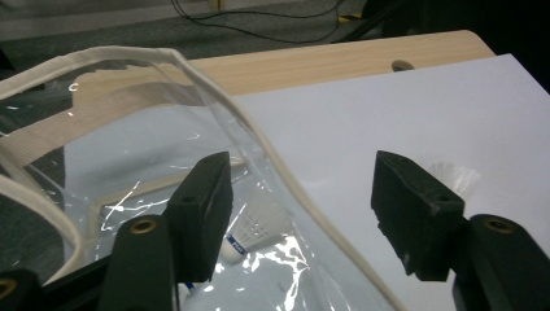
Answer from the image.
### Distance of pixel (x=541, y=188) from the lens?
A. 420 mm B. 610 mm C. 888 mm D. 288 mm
A.

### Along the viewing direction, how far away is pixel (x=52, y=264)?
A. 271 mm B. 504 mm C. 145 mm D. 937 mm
A.

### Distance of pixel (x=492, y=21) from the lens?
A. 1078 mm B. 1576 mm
A.

